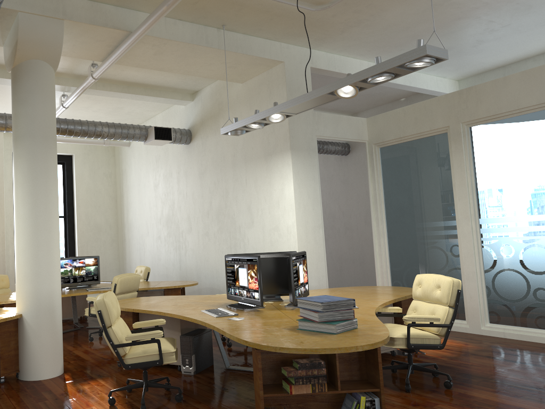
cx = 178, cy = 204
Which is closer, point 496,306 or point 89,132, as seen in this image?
point 496,306

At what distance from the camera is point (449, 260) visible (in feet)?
22.6

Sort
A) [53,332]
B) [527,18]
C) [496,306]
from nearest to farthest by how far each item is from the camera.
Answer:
[53,332] < [496,306] < [527,18]

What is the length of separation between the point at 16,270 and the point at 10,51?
8.65 feet

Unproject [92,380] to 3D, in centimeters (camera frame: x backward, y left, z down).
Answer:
(-518, 94, 193)

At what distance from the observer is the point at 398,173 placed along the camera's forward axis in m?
7.61

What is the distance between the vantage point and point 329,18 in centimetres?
652

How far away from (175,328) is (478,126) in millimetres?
5016

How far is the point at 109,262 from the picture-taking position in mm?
12823

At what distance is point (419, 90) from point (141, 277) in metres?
6.57

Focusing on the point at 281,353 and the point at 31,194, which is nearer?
the point at 281,353

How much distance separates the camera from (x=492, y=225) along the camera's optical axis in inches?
252

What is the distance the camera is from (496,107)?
6275 mm

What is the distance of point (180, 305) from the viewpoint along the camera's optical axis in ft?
17.7

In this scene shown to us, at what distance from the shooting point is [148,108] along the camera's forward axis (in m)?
10.4

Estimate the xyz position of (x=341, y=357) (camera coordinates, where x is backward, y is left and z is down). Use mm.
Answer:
(-3529, -1220, 1140)

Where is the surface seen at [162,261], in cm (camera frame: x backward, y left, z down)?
(-1074, 36, 129)

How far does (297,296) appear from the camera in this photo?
15.7 ft

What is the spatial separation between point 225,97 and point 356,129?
7.66ft

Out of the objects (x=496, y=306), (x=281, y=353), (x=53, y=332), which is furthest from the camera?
(x=496, y=306)

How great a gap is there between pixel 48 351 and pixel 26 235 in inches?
53.2

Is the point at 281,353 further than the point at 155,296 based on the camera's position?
No

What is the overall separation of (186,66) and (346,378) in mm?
5168
